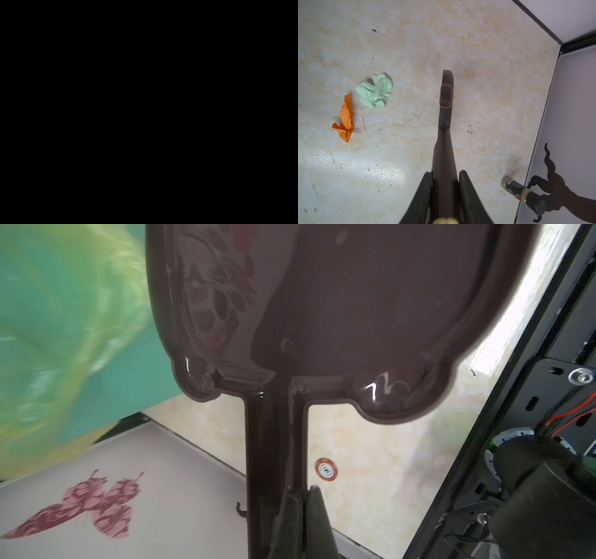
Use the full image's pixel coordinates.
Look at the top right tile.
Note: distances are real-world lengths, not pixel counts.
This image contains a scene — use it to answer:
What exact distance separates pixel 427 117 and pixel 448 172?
0.231 meters

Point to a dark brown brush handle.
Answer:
(445, 116)

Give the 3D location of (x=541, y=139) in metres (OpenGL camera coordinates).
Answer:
(0.373, -0.100, -0.502)

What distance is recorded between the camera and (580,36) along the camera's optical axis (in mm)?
462

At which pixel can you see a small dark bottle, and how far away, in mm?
(521, 191), 344 mm

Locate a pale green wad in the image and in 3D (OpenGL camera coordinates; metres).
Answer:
(375,90), at (-0.151, 0.043, -0.261)

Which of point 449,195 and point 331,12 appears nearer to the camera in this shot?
point 449,195

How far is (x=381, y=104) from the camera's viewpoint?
0.895 feet

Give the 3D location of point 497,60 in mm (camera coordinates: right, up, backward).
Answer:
(153, 147, -376)

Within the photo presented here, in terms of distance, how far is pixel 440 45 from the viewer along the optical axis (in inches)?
12.34

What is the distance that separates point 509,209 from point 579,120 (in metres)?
0.356

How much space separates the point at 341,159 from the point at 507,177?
43.7 centimetres

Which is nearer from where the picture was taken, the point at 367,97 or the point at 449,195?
the point at 449,195

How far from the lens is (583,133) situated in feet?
1.319

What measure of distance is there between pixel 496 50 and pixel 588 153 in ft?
1.288

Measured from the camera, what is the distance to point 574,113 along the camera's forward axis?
1.431ft

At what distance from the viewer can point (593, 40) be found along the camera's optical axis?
1.424ft

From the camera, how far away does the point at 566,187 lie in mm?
401

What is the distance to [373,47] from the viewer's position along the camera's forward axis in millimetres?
263

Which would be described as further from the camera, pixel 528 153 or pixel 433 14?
pixel 528 153
